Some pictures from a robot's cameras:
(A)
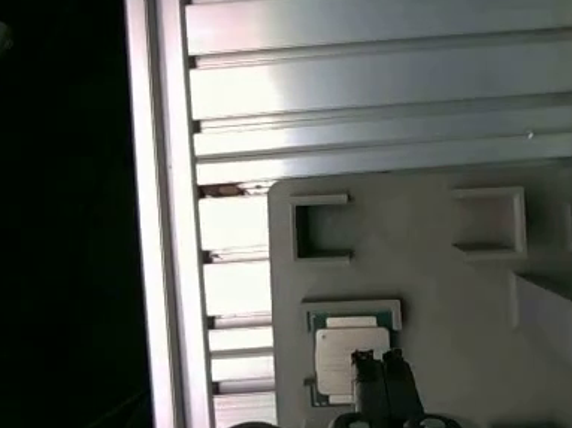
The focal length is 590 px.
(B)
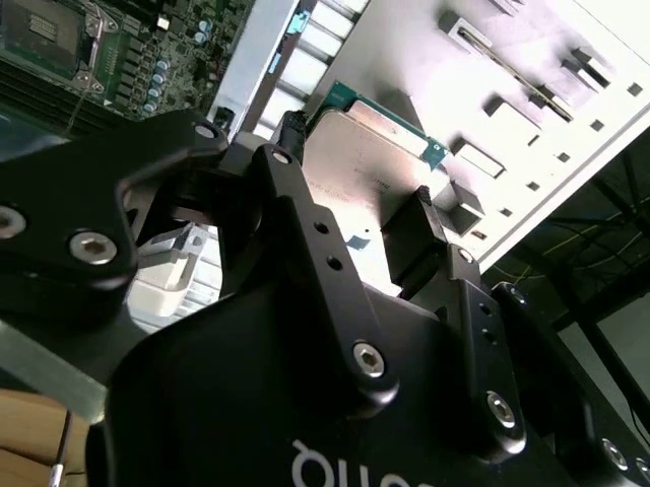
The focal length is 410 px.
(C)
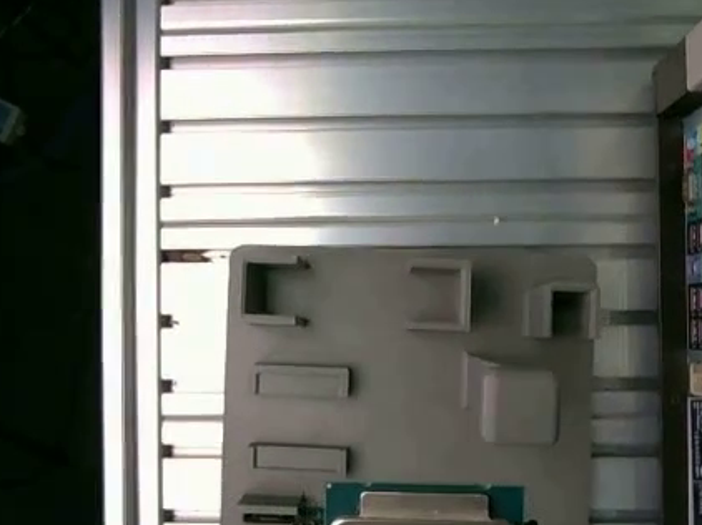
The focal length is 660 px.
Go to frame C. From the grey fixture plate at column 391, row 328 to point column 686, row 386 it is 17.1 centimetres.
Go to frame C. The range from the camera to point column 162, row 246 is 41.0 centimetres.
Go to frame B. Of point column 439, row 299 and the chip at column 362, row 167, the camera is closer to point column 439, row 299.
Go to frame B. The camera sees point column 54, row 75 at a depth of 33.8 centimetres.
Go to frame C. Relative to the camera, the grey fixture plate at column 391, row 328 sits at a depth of 38.7 centimetres.
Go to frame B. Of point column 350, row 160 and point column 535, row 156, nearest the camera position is point column 350, row 160.
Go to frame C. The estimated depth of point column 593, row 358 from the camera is 38.3 centimetres.
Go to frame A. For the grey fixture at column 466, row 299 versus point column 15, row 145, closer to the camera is the grey fixture at column 466, row 299.
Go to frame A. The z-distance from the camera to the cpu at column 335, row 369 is 34.2 centimetres.
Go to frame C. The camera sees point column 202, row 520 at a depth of 39.3 centimetres.
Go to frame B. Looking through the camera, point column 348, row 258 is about 8.7 centimetres away.
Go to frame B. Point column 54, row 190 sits 6.8 centimetres from the camera.
